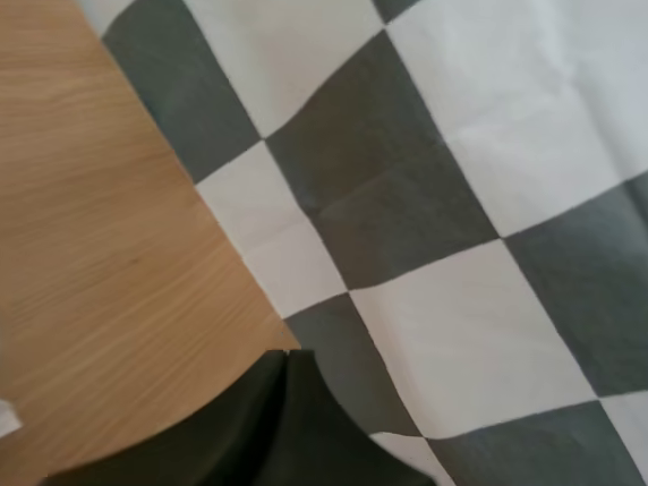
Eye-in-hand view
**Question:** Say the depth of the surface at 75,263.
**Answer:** It's about 27.4 cm away.

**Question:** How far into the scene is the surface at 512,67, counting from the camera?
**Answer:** 26.1 cm, roughly.

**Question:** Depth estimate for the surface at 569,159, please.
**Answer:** 26.6 cm from the camera.

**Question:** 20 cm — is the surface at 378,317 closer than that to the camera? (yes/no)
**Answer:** No.

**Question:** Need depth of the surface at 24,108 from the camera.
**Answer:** Roughly 30.5 cm.

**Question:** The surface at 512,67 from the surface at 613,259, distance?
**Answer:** Roughly 13.9 cm in a straight line.

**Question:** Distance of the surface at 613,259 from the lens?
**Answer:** That's 27.6 cm.

